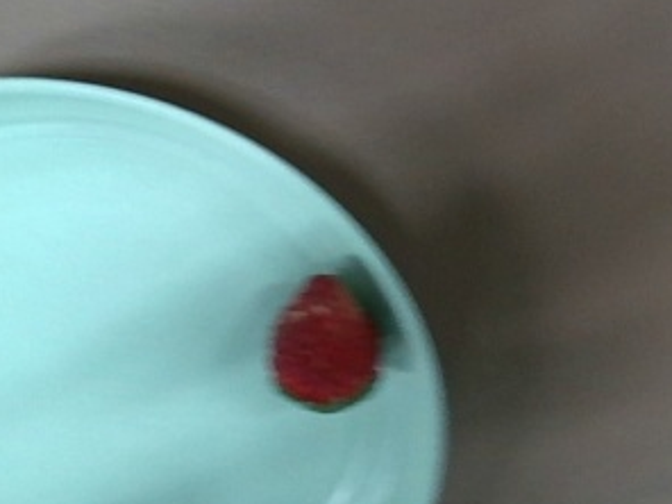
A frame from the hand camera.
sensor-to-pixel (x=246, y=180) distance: 0.228 m
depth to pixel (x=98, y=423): 0.268 m
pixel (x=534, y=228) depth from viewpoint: 0.240 m
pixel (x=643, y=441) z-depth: 0.266 m
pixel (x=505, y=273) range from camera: 0.246 m
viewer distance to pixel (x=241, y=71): 0.229 m
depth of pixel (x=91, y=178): 0.237 m
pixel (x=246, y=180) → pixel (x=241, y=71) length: 0.028 m
